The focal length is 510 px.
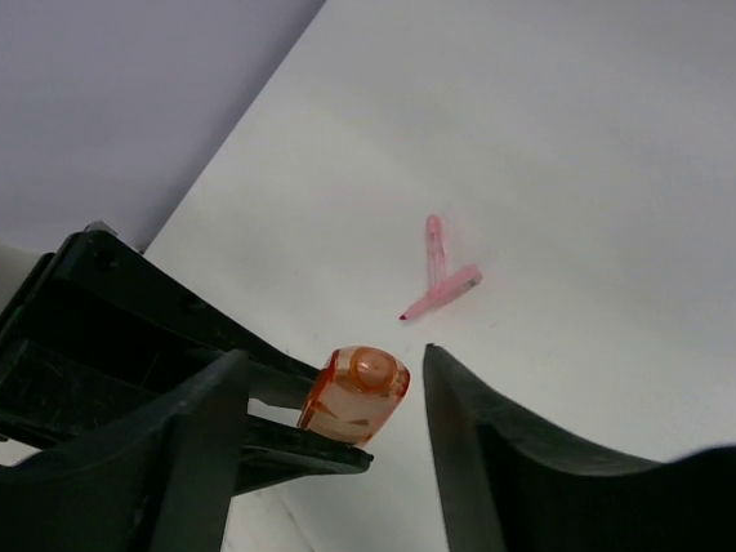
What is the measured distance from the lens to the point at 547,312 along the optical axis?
1.308 ft

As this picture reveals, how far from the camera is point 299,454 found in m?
0.174

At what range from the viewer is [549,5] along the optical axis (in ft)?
1.601

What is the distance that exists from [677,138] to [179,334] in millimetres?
386

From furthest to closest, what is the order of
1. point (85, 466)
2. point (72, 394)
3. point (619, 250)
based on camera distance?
1. point (619, 250)
2. point (72, 394)
3. point (85, 466)

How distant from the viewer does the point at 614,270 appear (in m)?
0.382

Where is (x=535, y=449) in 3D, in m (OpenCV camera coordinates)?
(0.025, 0.025, 0.074)

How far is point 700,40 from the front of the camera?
40.3 centimetres

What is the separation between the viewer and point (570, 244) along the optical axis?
40.6 cm

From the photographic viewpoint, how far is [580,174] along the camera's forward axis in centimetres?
42.0

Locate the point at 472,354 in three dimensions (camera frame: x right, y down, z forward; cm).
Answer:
(8.6, 6.4, 42.0)

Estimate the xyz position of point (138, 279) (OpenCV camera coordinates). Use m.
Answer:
(-0.081, 0.001, 0.176)

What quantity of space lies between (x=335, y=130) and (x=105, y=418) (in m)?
0.481

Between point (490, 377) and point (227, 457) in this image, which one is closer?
point (227, 457)

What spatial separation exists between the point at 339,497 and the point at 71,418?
13.12 inches

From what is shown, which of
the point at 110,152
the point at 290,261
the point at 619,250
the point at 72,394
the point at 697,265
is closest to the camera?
the point at 72,394

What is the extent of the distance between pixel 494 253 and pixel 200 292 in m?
0.373

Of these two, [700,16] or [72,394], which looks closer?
[72,394]

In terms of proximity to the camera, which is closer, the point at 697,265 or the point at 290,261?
the point at 697,265

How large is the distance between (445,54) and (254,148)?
26.6 centimetres

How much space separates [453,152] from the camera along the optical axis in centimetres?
49.3

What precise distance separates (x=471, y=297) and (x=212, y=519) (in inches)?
13.93

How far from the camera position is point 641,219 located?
383 millimetres
